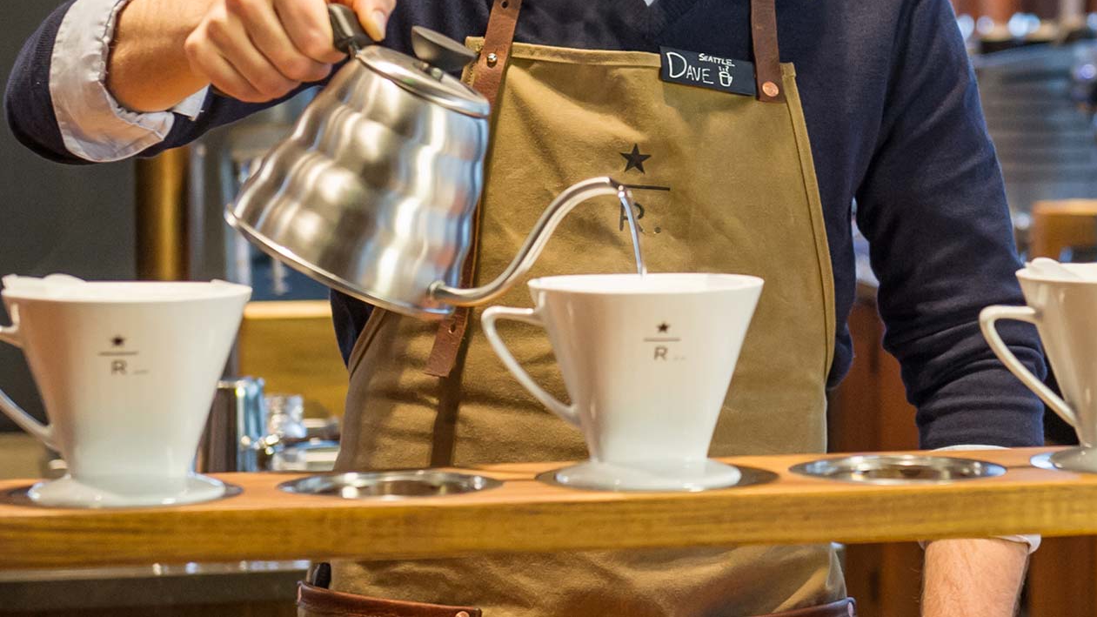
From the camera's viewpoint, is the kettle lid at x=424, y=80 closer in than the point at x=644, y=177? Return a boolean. true
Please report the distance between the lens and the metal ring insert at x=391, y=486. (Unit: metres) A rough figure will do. approx. 1.34 metres
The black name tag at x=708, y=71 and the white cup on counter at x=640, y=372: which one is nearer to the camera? the white cup on counter
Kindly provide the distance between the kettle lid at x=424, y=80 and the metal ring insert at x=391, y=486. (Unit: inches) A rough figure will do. approx. 9 inches
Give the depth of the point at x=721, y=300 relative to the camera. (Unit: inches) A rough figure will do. approx. 51 inches
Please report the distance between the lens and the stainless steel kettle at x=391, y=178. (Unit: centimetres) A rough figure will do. approx. 140 centimetres
